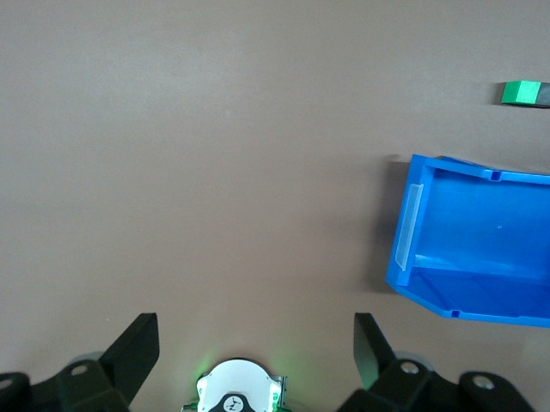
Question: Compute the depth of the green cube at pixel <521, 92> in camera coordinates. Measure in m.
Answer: 0.54 metres.

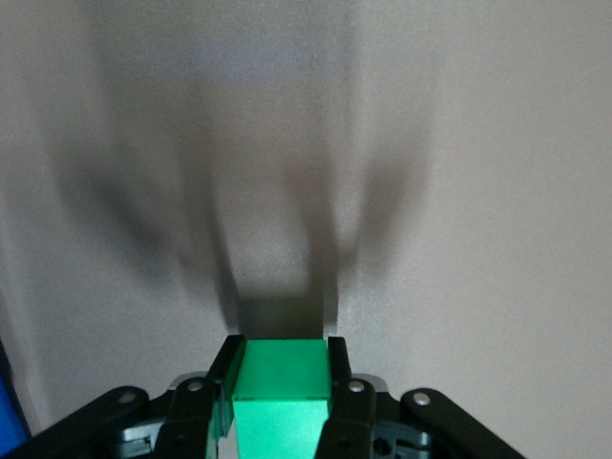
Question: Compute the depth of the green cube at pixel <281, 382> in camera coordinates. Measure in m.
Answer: 0.13 metres.

